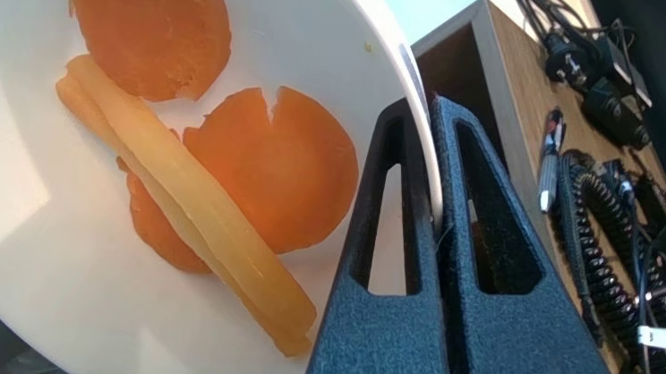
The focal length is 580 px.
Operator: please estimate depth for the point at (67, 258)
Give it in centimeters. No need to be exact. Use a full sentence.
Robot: The camera is separated from the point at (67, 258) by 17 centimeters.
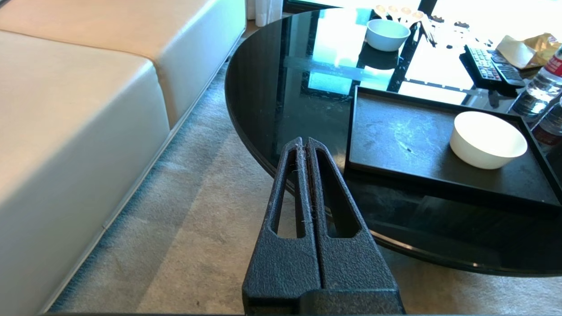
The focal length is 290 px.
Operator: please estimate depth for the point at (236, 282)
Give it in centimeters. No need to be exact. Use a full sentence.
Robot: The camera is separated from the point at (236, 282) by 78 centimeters.
